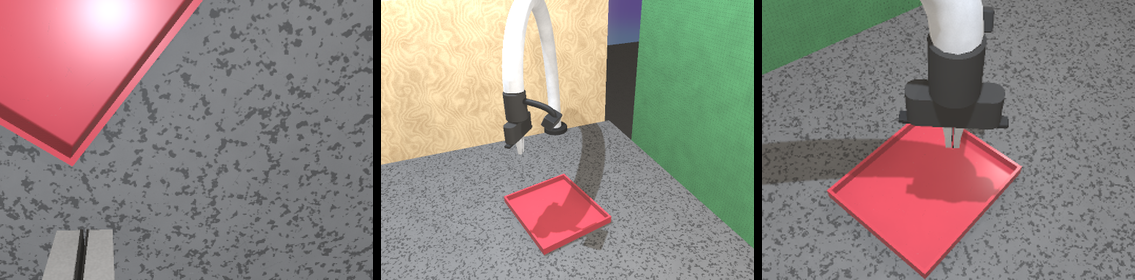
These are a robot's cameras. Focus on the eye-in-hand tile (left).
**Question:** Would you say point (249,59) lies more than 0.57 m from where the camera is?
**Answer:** no

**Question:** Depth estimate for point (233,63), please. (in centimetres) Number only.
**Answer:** 31

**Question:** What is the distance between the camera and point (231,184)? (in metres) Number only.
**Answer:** 0.36

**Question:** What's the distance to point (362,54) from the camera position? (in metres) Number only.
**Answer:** 0.32

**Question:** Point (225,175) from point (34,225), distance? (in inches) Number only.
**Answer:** 7

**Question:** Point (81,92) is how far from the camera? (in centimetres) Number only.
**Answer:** 30

